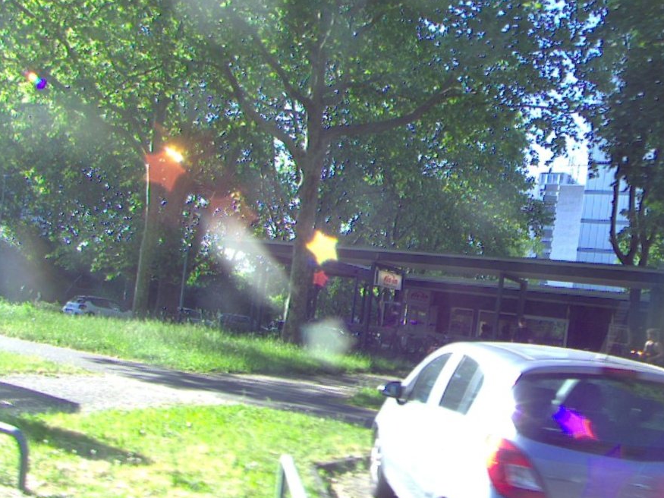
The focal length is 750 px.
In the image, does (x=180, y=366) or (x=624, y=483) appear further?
(x=180, y=366)

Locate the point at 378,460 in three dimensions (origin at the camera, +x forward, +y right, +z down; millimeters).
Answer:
(6201, 391, 1721)

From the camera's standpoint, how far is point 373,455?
6500mm

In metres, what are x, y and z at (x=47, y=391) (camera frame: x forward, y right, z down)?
(9.90, -3.61, 1.78)

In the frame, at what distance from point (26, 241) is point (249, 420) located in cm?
5025

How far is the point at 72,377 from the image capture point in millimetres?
11760

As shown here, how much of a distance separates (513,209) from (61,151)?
25588mm

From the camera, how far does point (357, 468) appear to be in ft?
24.1

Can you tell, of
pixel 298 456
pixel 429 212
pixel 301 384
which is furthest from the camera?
pixel 429 212

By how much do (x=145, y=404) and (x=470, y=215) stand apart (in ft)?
124

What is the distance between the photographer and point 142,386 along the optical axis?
1155 cm

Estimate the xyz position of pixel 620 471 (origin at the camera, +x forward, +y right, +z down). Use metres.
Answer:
(3.42, 1.40, 1.03)

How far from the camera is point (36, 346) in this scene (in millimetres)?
16434

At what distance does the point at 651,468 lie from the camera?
344cm

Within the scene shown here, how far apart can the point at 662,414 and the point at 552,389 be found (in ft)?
2.47

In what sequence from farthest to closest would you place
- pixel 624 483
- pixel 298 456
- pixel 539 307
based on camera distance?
pixel 539 307
pixel 298 456
pixel 624 483

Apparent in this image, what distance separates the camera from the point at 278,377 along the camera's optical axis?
15.4 m

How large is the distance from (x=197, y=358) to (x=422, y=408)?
11149 millimetres

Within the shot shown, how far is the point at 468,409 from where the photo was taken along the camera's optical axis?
486 cm

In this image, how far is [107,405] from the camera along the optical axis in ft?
30.9

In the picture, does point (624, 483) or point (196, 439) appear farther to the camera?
point (196, 439)

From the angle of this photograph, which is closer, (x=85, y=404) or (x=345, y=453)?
(x=345, y=453)

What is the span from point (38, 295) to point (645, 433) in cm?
5558
